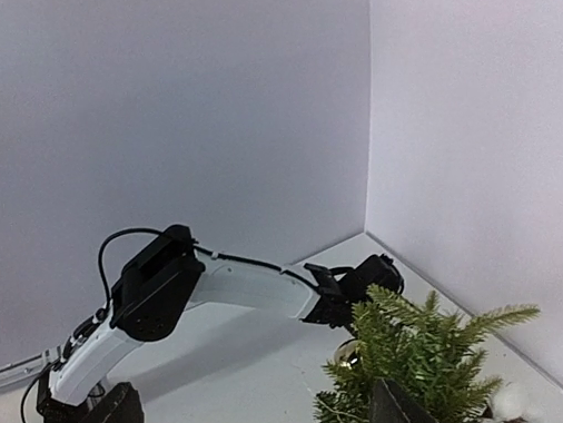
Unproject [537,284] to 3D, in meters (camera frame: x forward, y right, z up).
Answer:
(0.581, 0.467, -0.131)

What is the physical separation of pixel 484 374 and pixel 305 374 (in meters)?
0.342

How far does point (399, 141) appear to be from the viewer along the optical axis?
788mm

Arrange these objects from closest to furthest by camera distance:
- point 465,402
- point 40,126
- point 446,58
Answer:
point 465,402 < point 40,126 < point 446,58

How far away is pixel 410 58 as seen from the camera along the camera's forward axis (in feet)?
2.218

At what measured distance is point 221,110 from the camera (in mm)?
645

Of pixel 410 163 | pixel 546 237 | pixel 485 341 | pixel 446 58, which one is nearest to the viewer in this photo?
pixel 546 237

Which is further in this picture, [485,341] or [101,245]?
[485,341]

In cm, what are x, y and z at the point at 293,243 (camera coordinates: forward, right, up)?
(88.6, 2.7, -7.3)

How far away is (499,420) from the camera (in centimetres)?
23.1

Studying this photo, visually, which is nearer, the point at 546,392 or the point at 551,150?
the point at 551,150

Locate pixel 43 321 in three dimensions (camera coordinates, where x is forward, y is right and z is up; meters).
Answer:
(0.630, -0.463, -0.218)

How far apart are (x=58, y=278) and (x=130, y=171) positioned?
0.246m

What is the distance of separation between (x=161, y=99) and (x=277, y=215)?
0.357 meters

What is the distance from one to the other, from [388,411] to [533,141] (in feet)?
1.967

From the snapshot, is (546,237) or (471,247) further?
(471,247)

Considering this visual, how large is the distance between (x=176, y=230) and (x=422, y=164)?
534mm

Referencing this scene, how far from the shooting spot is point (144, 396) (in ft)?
2.038

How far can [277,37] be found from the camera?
2.079ft

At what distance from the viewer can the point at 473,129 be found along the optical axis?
614 mm

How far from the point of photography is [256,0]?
1.905 ft

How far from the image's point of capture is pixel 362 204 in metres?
0.959

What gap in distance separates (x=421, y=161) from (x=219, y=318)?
0.534 m
